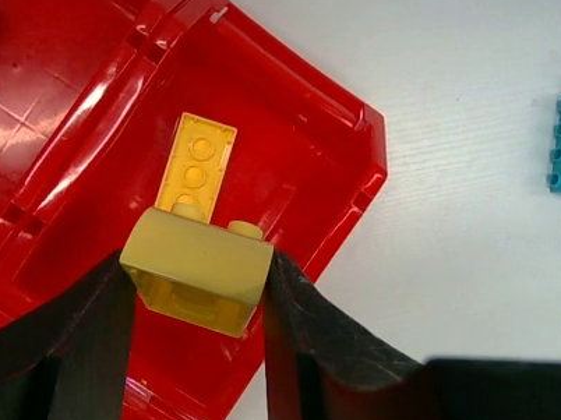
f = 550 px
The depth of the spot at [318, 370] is 73 mm.
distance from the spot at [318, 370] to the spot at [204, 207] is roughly 229 mm
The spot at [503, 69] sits 357 mm from the camera.
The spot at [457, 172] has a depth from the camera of 352 mm.
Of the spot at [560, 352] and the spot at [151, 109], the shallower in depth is the spot at [151, 109].
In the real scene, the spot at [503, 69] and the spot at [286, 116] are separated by 148 mm, point to point.
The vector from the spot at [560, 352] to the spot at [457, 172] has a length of 138 mm.
